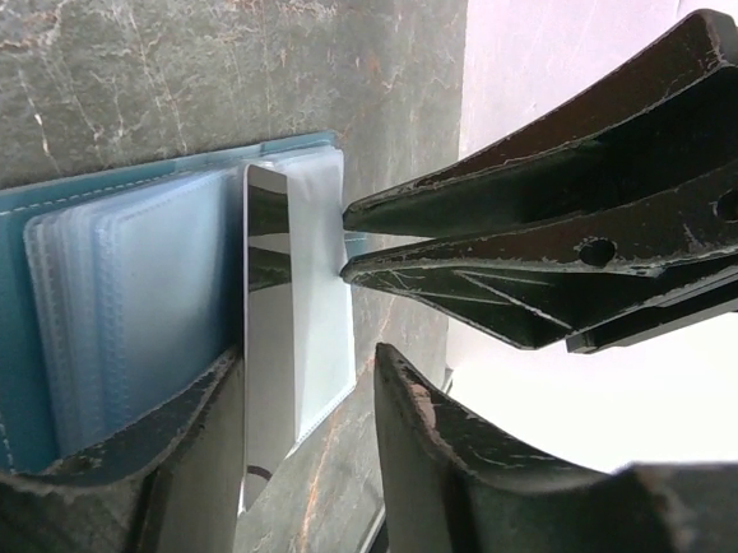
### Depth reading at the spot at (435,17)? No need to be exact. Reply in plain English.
Somewhere near 0.37 meters.

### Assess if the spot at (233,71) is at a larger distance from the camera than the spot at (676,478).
Yep

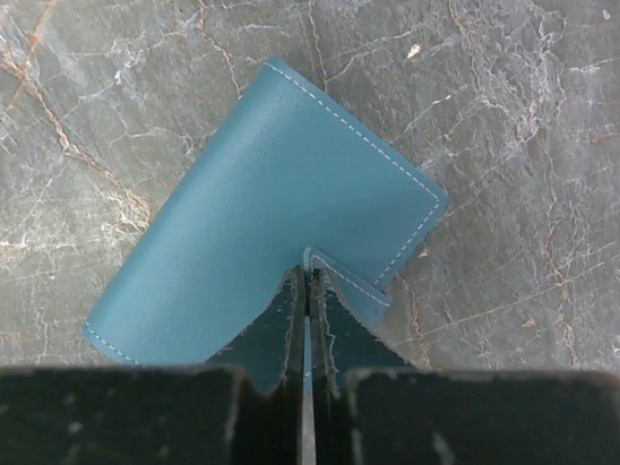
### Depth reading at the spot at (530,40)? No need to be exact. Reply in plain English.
Somewhere near 0.17 meters.

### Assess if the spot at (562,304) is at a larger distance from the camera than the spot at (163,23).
Yep

